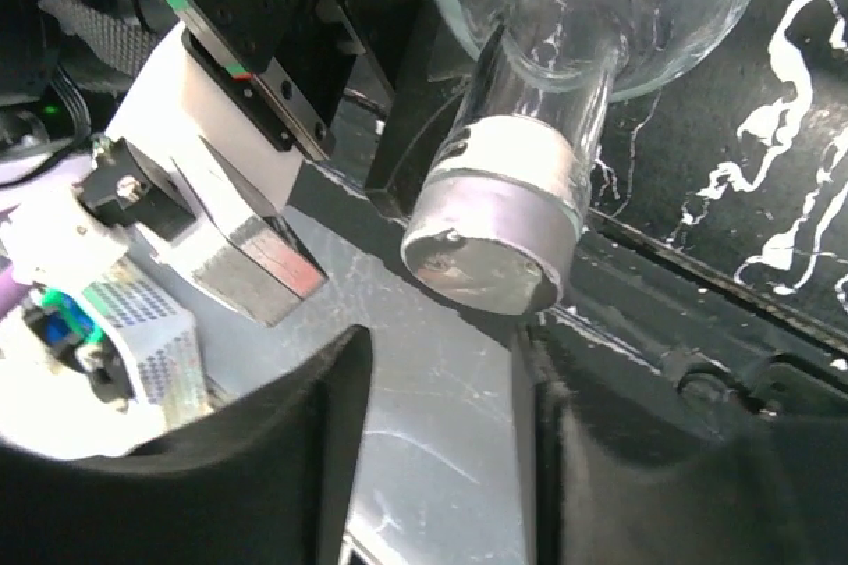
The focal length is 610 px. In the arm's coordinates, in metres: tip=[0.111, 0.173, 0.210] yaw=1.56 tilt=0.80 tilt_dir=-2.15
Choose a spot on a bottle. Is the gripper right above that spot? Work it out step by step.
Bottle: pixel (589, 7)
Spot straight below the gripper: (727, 155)
Offset right in the picture: about 0.006 m (as if seen from straight overhead; perspective puts the point's pixel left of the landing spot)
Offset up in the picture: about 0.073 m
Picture right, in the arm's axes = (cos(yaw), sin(yaw)) = (cos(1.56), sin(1.56)) = (0.011, 1.000)
Picture up, in the arm's axes = (-sin(yaw), cos(yaw)) = (-1.000, 0.011)
Move = offset right * picture right + offset up * picture up = 0.006 * (0.011, 1.000) + 0.073 * (-1.000, 0.011) = (-0.073, 0.007) m
New position = tip + move = (0.111, 0.173) + (-0.073, 0.007) = (0.038, 0.180) m
Distance to move = sqrt((-0.073)^2 + 0.007^2) = 0.073 m
Lined up (within 0.02 m)? 0.073 >= 0.02, so no
